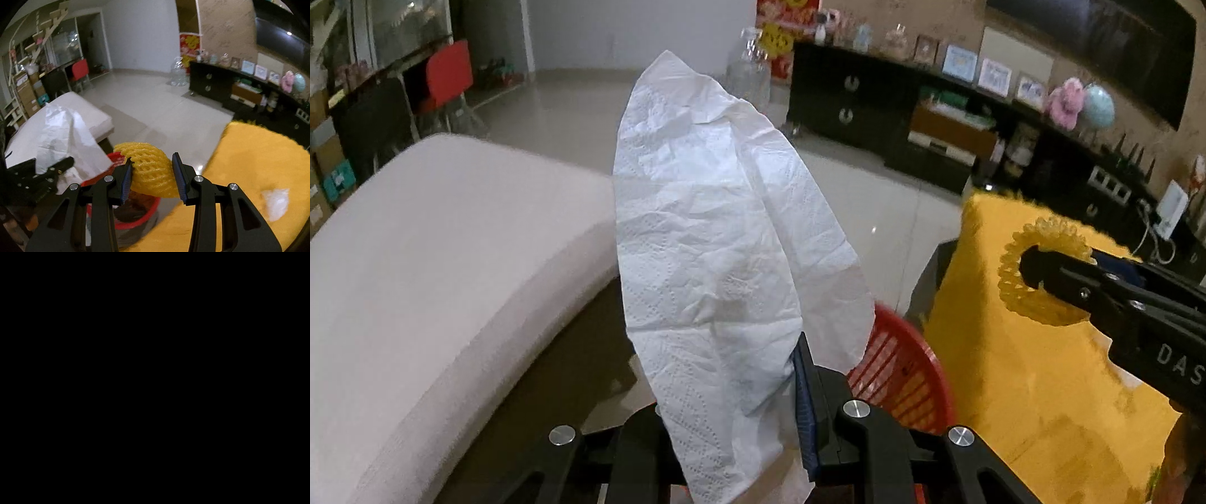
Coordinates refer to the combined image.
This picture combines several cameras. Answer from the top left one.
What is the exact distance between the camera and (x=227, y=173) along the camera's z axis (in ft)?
0.811

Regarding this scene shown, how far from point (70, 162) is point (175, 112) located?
3.512 feet

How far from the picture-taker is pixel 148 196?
29.9 cm

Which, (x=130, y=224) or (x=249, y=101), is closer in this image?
(x=130, y=224)

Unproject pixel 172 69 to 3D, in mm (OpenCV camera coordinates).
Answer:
(262, -836, 1563)

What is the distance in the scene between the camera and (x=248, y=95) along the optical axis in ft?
2.886

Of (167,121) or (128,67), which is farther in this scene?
(128,67)

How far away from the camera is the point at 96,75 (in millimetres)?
3098

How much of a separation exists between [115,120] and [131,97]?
49.0 cm

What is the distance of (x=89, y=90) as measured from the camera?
2124mm

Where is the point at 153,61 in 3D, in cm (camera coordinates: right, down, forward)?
(-0.7, -124.5, 203.8)

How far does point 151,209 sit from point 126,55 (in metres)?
3.012

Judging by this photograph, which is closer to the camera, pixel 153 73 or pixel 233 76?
pixel 233 76

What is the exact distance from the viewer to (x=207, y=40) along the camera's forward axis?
3.755 ft

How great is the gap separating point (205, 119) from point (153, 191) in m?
1.039

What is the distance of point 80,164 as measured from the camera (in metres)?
0.165

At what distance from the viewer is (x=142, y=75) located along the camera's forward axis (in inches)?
87.09
